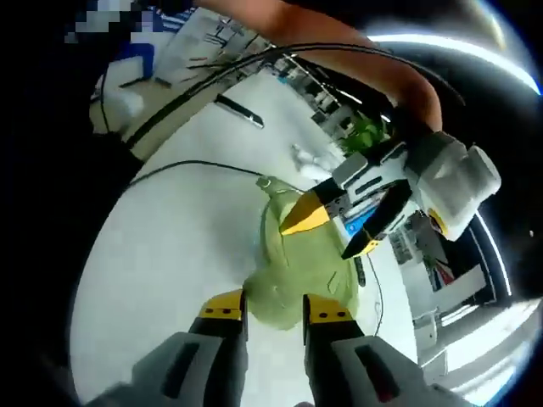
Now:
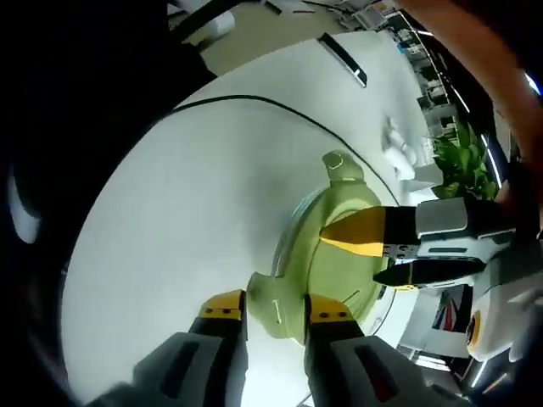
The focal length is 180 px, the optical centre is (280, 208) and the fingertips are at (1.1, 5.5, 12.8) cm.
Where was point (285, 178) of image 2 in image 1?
[233, 216]
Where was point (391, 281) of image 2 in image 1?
[357, 249]
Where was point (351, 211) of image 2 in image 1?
[293, 205]
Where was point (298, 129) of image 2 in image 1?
[227, 177]
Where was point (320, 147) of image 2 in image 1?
[248, 186]
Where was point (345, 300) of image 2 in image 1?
[328, 284]
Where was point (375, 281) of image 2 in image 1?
[345, 258]
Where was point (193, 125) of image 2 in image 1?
[145, 196]
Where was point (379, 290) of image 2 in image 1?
[356, 268]
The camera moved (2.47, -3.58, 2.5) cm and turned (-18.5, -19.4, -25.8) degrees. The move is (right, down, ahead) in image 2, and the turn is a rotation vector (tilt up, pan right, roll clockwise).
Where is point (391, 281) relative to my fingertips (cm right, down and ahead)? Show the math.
Match in image 1: (357, 249)
Lens distortion: too large to triangulate
Estimated depth ≈ 15.5 cm
Right of the camera ≈ 12.0 cm
Down from the camera ≈ 7.9 cm
Offset = (right, down, depth) − fingertips = (12.0, 7.9, 15.5) − (1.1, 5.5, 12.8) = (10.9, 2.4, 2.7) cm
If I closed now, would that point be between the fingertips? no
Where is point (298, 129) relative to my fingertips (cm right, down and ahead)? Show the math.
Match in image 1: (227, 177)
Lens distortion: too large to triangulate
Estimated depth ≈ 21.2 cm
Right of the camera ≈ 2.3 cm
Down from the camera ≈ -10.1 cm
Offset = (right, down, depth) − fingertips = (2.3, -10.1, 21.2) − (1.1, 5.5, 12.8) = (1.2, -15.6, 8.4) cm
If I closed now, would that point be between the fingertips? no
